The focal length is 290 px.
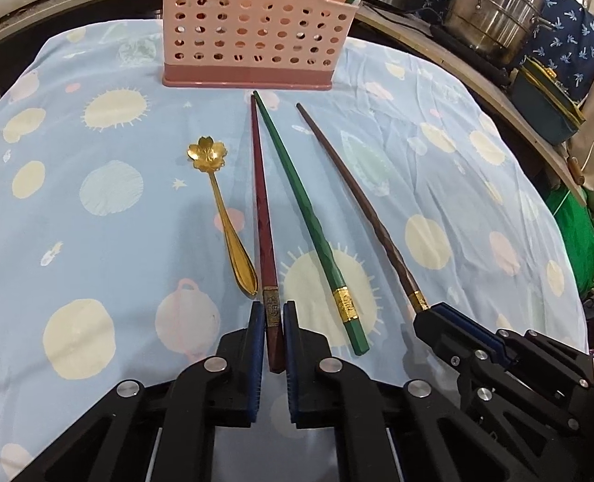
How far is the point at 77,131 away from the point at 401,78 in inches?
16.14

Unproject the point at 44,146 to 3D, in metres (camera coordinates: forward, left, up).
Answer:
(0.161, 0.212, 0.080)

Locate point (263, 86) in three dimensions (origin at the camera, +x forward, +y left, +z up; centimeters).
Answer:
(26.0, 3.2, 15.7)

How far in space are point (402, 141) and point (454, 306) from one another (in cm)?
17.2

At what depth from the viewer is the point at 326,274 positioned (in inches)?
6.71

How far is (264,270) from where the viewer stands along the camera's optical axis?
145mm

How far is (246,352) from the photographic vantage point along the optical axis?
3.16 inches

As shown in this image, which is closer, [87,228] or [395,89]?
[87,228]

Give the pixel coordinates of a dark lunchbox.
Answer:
(547, 101)

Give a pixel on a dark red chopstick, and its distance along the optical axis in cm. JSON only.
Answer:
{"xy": [261, 198], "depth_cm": 18.1}

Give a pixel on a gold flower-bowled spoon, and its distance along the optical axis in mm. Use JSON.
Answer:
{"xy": [222, 207], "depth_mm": 178}

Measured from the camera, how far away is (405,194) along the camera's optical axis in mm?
229

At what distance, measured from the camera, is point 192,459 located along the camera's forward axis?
0.129 ft

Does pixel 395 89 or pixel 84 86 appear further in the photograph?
pixel 395 89

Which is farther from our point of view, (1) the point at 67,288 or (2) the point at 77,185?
(2) the point at 77,185

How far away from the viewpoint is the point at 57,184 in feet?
0.494

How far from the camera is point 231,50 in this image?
22.1 cm

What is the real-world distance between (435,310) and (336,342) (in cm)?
6.0

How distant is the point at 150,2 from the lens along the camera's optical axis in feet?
1.697

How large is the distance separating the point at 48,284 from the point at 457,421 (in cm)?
19.6

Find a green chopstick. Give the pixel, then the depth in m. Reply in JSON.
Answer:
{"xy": [314, 227], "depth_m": 0.185}

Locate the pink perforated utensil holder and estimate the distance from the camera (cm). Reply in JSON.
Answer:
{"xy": [253, 21], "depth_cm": 19.9}
